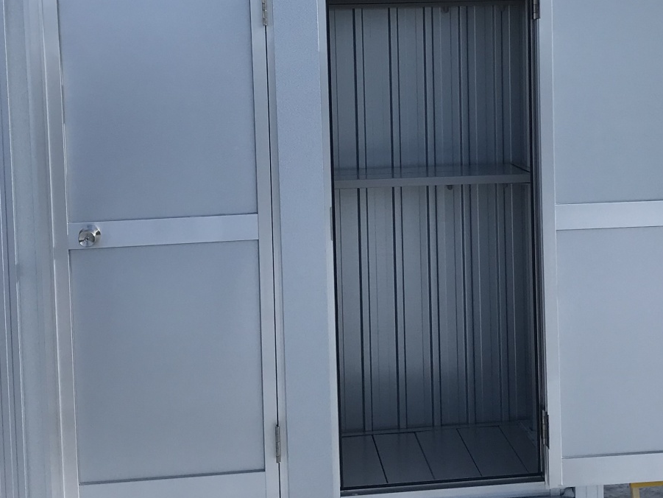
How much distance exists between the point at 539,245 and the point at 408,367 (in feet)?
3.41

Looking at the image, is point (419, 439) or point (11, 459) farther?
point (419, 439)

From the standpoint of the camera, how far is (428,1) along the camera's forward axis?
3488 millimetres

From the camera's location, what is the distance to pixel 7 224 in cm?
280

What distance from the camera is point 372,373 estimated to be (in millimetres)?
3845

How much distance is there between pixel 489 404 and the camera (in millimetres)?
3865

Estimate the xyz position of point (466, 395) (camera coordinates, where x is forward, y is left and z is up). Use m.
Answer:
(3.86, -0.53, -0.56)

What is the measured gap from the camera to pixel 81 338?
2901 millimetres

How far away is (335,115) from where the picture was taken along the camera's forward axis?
364 centimetres

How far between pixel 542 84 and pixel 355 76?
3.55 feet

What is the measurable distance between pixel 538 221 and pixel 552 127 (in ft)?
1.11

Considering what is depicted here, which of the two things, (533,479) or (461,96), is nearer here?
(533,479)

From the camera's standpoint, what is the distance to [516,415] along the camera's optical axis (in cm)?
387

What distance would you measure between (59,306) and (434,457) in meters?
1.40

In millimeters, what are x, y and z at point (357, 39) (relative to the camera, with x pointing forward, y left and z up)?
(3571, -99, 776)

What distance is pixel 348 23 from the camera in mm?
3554

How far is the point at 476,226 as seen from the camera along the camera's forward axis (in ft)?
12.3

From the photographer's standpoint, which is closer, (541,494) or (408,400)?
(541,494)

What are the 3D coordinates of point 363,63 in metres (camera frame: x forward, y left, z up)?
(3.60, -0.12, 0.69)

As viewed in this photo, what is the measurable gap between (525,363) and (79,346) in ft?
5.70

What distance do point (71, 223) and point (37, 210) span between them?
0.32ft
